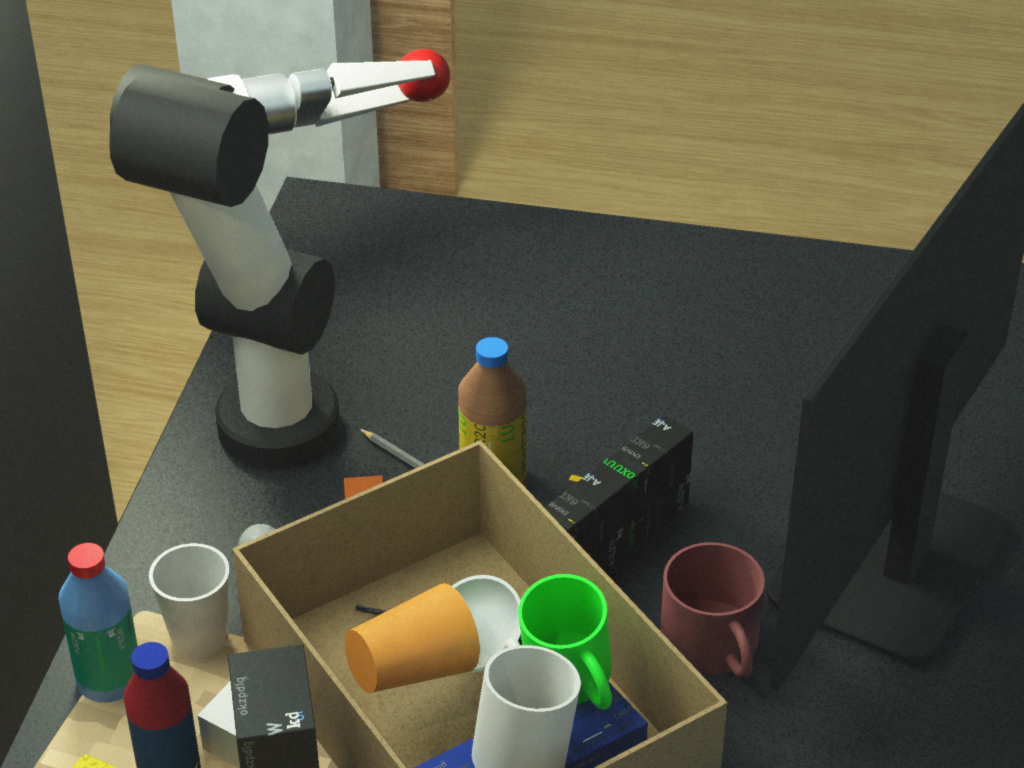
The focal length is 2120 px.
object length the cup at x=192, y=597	0.3 feet
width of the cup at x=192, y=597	0.2 feet
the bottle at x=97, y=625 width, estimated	0.2 feet
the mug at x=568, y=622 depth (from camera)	6.0 feet
